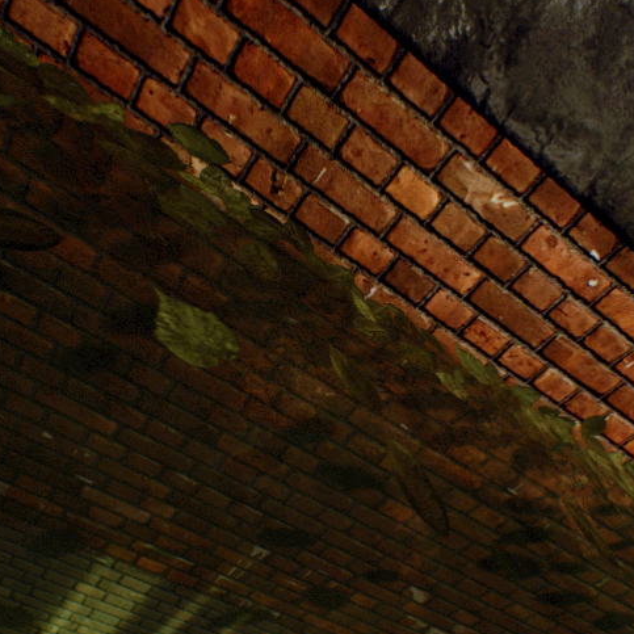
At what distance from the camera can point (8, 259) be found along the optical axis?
48.2 inches

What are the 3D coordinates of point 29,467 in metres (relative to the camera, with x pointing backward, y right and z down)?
(-1.65, -1.15, 0.60)

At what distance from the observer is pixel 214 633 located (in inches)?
87.5

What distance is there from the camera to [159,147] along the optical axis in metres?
1.05

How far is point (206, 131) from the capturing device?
1.05 metres

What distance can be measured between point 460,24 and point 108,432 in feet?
5.37

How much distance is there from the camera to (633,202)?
104 cm

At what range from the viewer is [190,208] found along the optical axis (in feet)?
2.95

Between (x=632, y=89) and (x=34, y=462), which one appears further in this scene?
(x=34, y=462)

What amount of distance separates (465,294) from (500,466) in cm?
75

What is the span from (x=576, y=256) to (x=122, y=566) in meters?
2.25

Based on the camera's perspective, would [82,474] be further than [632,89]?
Yes

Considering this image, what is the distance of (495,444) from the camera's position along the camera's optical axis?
1525mm

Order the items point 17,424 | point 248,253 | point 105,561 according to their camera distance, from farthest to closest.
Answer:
1. point 105,561
2. point 17,424
3. point 248,253

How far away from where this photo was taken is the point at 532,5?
0.86 meters

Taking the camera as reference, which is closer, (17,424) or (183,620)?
(17,424)

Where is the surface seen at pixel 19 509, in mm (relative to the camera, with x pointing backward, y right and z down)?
(-1778, -1283, 829)

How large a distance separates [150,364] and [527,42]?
1.34 metres

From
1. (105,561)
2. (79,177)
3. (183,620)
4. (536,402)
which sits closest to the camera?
(79,177)

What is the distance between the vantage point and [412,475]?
660mm

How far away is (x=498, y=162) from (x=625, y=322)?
0.65 m

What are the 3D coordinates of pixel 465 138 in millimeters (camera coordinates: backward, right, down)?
(-1044, 364, -440)

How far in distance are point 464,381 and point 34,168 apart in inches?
50.5
